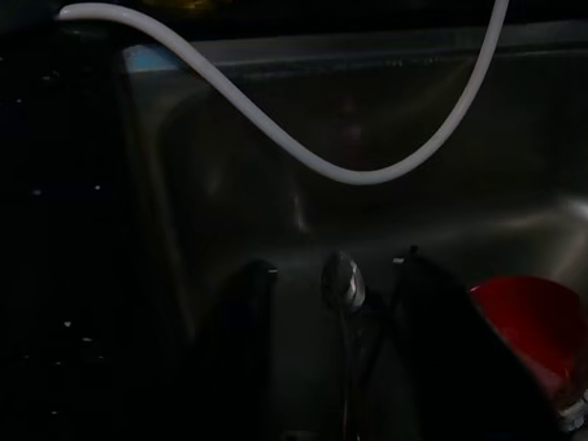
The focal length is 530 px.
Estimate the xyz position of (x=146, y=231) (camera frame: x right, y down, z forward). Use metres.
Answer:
(-0.061, 0.005, 0.217)

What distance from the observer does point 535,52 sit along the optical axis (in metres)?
0.46

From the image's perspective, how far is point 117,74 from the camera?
0.32 metres

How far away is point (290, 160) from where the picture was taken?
1.342 feet

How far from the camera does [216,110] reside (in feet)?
1.18

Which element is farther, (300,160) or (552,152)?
(552,152)

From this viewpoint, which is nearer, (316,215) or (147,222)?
(147,222)

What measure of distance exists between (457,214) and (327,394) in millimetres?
236

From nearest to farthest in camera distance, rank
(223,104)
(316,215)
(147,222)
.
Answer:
(147,222) → (223,104) → (316,215)

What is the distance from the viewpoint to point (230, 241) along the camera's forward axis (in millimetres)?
430

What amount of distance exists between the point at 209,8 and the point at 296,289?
0.791 feet

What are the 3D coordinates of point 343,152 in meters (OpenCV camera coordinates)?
(0.041, -0.057, 0.443)

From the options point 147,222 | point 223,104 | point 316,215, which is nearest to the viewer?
point 147,222

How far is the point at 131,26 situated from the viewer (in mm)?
352

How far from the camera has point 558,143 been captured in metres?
0.53

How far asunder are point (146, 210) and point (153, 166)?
2.55 inches

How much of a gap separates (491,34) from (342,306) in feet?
0.84

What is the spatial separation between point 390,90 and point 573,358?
0.821ft

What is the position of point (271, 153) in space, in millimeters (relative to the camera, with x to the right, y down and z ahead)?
(-17, -51, 399)

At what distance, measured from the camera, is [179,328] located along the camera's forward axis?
7.46 inches

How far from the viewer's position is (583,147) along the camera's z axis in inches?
21.06

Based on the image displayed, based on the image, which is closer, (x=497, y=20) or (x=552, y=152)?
(x=497, y=20)

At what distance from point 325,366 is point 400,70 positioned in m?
0.24
